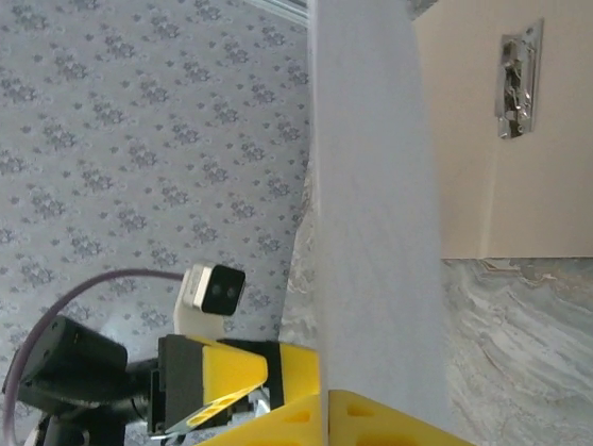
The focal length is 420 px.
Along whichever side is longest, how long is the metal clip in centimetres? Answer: 9.6
